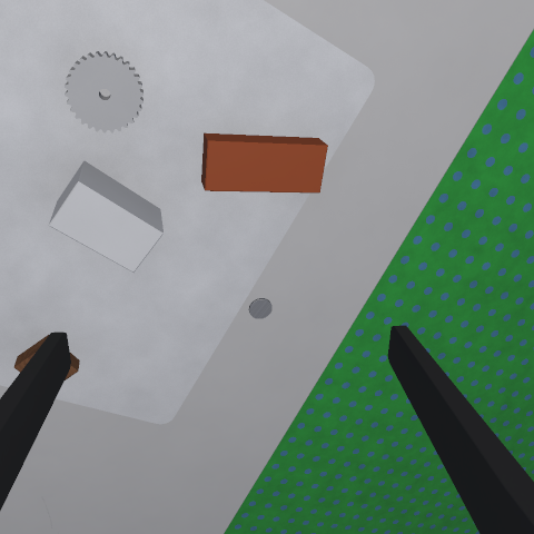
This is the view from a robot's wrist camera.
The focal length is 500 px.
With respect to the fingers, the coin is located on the right.
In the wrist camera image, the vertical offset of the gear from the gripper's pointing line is sixty-five millimetres up.
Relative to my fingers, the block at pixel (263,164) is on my right.
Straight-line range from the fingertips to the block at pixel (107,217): one hundred seventy-eight millimetres.
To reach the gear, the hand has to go left.
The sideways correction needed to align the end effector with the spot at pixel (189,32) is twenty-one millimetres left.
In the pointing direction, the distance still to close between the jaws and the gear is one hundred eighty-four millimetres.
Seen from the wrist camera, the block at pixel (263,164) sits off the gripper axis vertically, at fourteen millimetres up.
